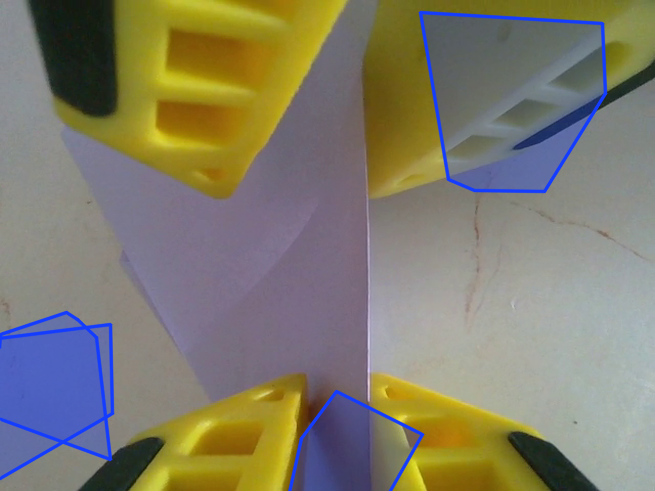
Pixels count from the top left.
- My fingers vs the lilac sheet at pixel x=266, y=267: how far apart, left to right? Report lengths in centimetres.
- Left: 2 centimeters
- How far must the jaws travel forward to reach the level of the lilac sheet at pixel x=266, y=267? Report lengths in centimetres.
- About 4 centimeters
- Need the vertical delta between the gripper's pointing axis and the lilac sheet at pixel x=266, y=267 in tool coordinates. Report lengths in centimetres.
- Up: 1 centimeter
